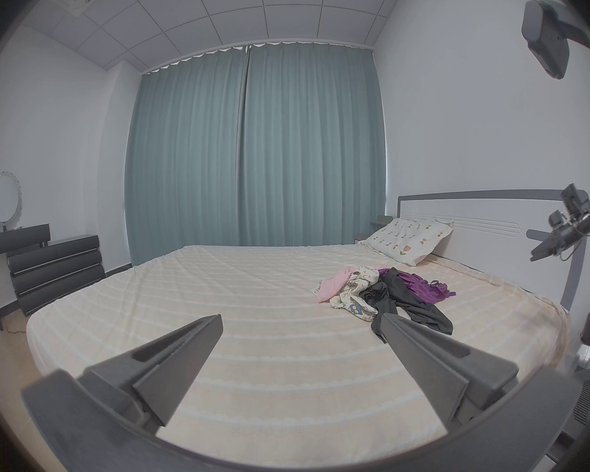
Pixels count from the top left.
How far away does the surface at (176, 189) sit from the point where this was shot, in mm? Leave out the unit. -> 1787
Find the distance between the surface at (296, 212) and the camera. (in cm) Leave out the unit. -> 182.4
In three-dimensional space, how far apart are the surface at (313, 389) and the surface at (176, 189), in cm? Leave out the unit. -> 224.9
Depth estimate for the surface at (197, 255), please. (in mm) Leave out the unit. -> 1202
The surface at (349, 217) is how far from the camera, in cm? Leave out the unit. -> 185.4
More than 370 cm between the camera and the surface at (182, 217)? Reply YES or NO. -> NO
